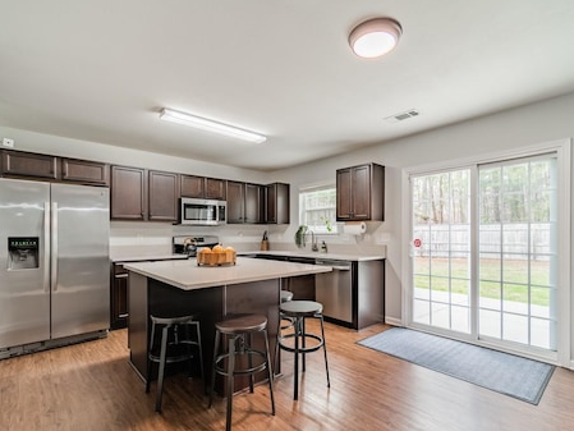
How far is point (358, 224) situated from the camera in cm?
462

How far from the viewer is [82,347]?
3.50 metres

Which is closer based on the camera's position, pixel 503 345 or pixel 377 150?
pixel 503 345

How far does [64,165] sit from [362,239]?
3.96 meters

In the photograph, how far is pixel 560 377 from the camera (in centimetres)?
260

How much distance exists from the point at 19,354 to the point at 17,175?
6.24 feet

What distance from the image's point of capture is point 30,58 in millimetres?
2457

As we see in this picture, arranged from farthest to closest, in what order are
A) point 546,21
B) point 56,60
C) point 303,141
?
1. point 303,141
2. point 56,60
3. point 546,21

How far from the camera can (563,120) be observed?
294cm

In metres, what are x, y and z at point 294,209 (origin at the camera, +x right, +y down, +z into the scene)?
(0.16, -0.09, 5.92)

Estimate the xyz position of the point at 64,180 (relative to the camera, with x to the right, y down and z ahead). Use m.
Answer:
(-2.63, -0.39, 3.87)

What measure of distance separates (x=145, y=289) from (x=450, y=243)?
335 centimetres

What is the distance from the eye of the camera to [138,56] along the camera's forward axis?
7.95 ft

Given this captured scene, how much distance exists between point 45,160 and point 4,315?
1.71m

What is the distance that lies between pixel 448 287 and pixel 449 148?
165 cm

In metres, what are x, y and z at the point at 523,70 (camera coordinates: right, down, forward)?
(1.88, -1.13, 2.53)

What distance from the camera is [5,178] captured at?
11.2 ft

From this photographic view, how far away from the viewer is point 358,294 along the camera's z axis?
13.1ft

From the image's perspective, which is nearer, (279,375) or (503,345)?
(279,375)

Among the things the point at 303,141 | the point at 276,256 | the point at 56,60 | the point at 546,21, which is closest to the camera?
the point at 546,21

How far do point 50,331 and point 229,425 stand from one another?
266 cm

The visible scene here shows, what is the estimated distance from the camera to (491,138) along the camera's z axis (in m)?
3.41

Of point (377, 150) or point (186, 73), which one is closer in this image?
point (186, 73)
